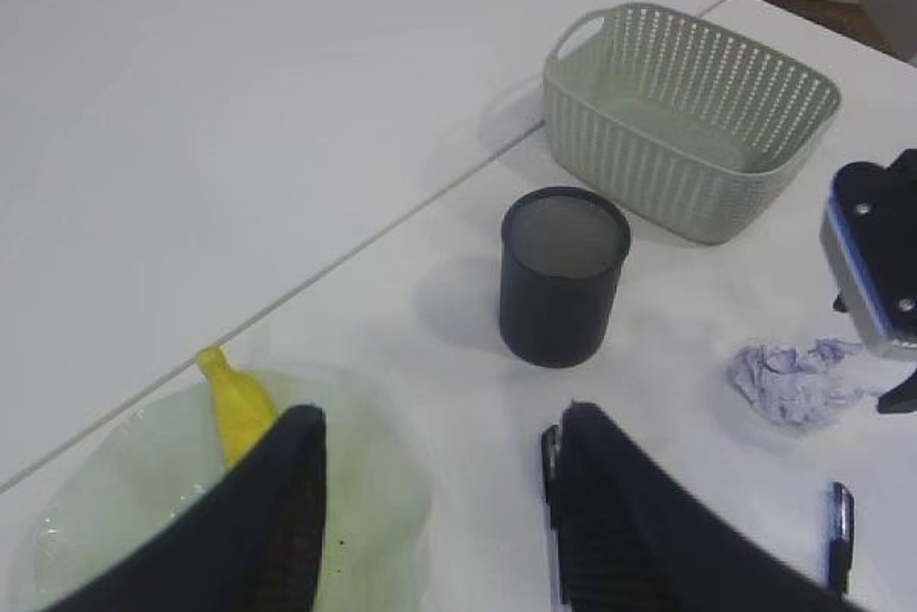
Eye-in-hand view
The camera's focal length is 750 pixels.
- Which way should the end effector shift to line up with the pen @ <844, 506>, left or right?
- Hmm, right.
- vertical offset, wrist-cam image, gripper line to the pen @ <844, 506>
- A correction of 236 millimetres down.
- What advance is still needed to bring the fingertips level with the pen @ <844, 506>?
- 281 millimetres more.
